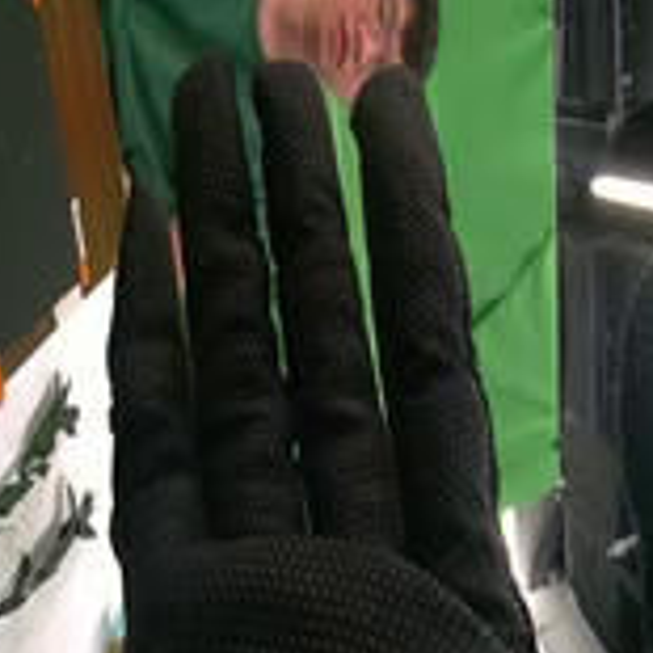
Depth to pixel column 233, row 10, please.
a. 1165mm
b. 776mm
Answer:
b.
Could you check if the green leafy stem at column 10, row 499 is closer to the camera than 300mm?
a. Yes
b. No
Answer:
a.
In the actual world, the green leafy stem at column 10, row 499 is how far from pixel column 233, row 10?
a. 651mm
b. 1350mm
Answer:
a.
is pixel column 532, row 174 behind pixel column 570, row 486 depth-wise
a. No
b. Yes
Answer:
a.
